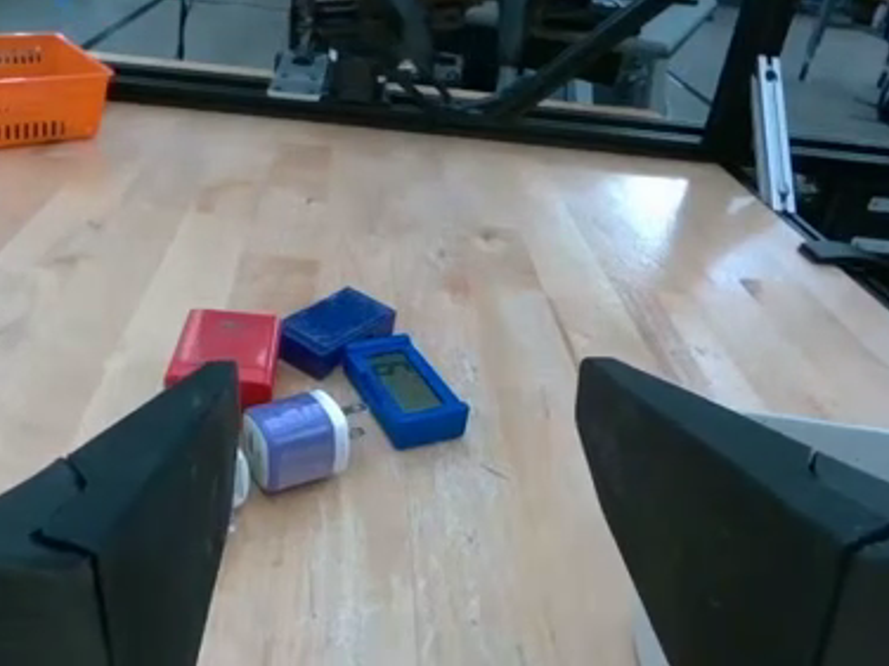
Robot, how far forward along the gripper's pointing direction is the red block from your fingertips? The along-axis distance from the fingertips to the red block works out to 22.3 cm.
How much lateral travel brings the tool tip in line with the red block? The lateral move that lines the hand up with the red block is 6.1 cm to the left.
